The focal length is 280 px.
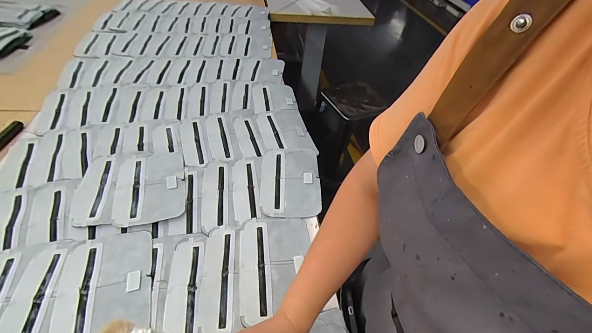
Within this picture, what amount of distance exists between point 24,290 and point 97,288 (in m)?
0.105

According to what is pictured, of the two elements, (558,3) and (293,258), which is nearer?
(558,3)

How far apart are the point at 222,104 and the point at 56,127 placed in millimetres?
395

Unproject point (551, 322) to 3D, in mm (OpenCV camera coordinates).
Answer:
(123, 75, 136)

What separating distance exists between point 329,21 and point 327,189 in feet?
2.804

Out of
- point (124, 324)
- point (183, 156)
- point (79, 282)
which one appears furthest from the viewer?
point (183, 156)

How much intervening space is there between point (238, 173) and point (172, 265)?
0.232m

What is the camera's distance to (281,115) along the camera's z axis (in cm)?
78.7

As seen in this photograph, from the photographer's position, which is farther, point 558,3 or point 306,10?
point 306,10

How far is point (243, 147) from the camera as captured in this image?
689 mm

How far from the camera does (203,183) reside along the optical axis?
2.016ft

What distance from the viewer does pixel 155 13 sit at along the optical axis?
3.964 feet

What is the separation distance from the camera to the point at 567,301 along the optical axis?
12.6 cm

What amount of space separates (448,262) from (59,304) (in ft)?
1.725

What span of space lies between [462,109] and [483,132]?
23 millimetres

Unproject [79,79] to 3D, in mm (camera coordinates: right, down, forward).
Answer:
(-623, -251, 813)

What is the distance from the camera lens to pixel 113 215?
530 mm

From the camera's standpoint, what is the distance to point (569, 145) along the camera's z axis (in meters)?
0.155

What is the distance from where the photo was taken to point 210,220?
550 millimetres

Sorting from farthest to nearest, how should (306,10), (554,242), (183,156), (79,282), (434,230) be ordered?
(306,10), (183,156), (79,282), (434,230), (554,242)

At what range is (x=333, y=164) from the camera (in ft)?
4.737

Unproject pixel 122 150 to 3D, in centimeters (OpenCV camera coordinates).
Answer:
(-40.2, -3.7, 65.5)

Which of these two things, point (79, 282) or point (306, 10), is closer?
point (79, 282)
